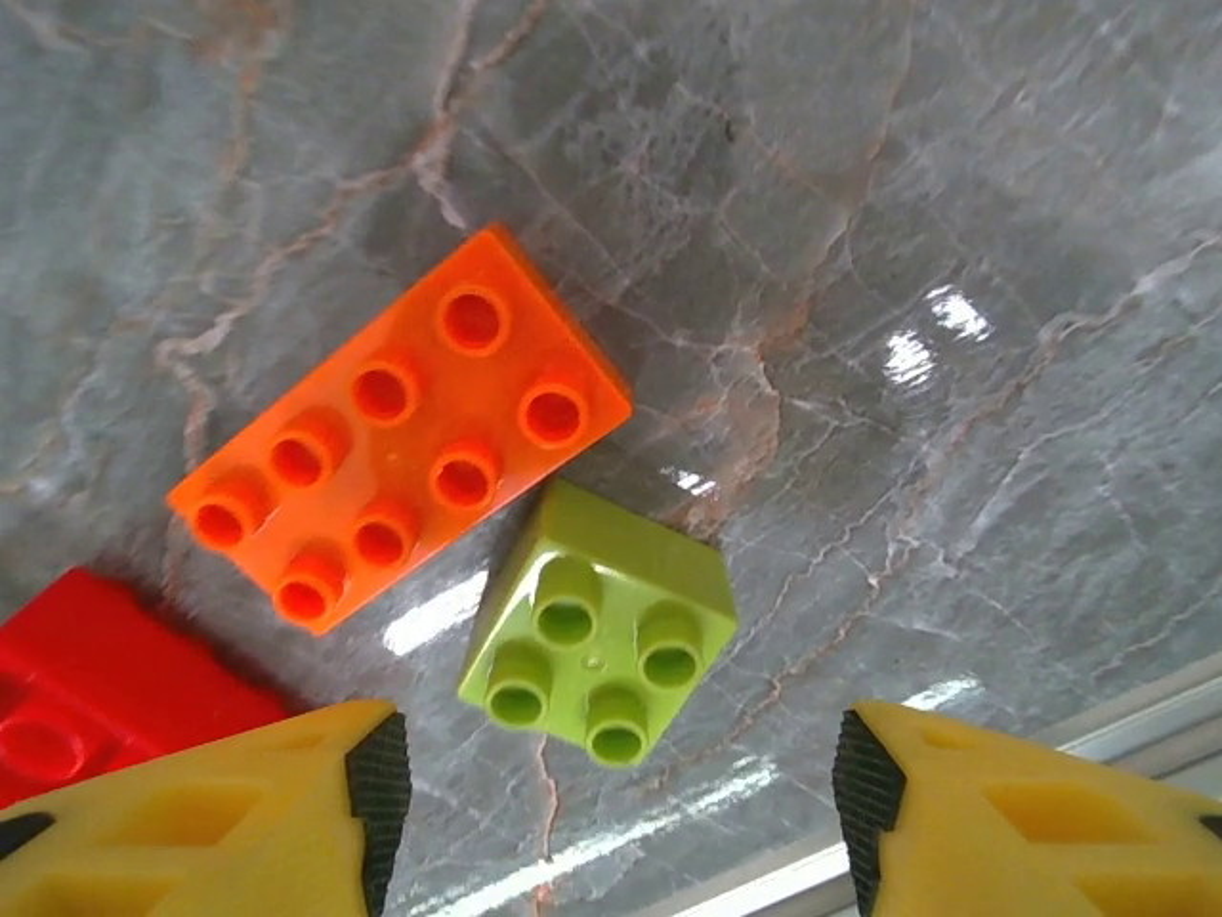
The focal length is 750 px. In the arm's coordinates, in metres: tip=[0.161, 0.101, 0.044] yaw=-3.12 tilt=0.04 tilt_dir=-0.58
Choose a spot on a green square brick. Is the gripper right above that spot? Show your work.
Green square brick: at (598, 623)
Where the gripper would land: (625, 655)
Error right in the image ~ -0.004 m
Error up in the image ~ 0.008 m
Image right, in the arm's axes = (cos(yaw), sin(yaw)) = (cos(-3.12), sin(-3.12)) = (-1.000, -0.022)
Image up, in the arm's axes = (-sin(yaw), cos(yaw)) = (0.022, -1.000)
Move = error right * image right + error up * image up = -0.004 * (-1.000, -0.022) + 0.008 * (0.022, -1.000) = (0.004, -0.008) m
Goal = tip + move = (0.161, 0.101) + (0.004, -0.008) = (0.165, 0.093) m
Distance to move = sqrt(0.004**2 + (-0.008)**2) = 0.009 m
Lined up (within 0.02 m)? 0.009 < 0.02, so yes
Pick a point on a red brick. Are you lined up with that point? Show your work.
Red brick: at (79, 690)
Where the gripper would land: (625, 655)
Error right in the image ~ -0.079 m
Error up in the image ~ -0.004 m
Image right, in the arm's axes = (cos(yaw), sin(yaw)) = (cos(-3.12), sin(-3.12)) = (-1.000, -0.022)
Image up, in the arm's axes = (-sin(yaw), cos(yaw)) = (0.022, -1.000)
Move = error right * image right + error up * image up = -0.079 * (-1.000, -0.022) + (-0.004) * (0.022, -1.000) = (0.079, 0.006) m
Goal = tip + move = (0.161, 0.101) + (0.079, 0.006) = (0.240, 0.107) m
Distance to move = sqrt(0.079**2 + 0.006**2) = 0.079 m
Lined up (within 0.02 m)? 0.079 >= 0.02, so no
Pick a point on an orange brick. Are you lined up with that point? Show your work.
Orange brick: at (401, 453)
Where the gripper would land: (625, 655)
Error right in the image ~ -0.032 m
Error up in the image ~ 0.027 m
Image right, in the arm's axes = (cos(yaw), sin(yaw)) = (cos(-3.12), sin(-3.12)) = (-1.000, -0.022)
Image up, in the arm's axes = (-sin(yaw), cos(yaw)) = (0.022, -1.000)
Move = error right * image right + error up * image up = -0.032 * (-1.000, -0.022) + 0.027 * (0.022, -1.000) = (0.033, -0.026) m
Goal = tip + move = (0.161, 0.101) + (0.033, -0.026) = (0.194, 0.075) m
Distance to move = sqrt(0.033**2 + (-0.026)**2) = 0.042 m
Lined up (within 0.02 m)? 0.042 >= 0.02, so no
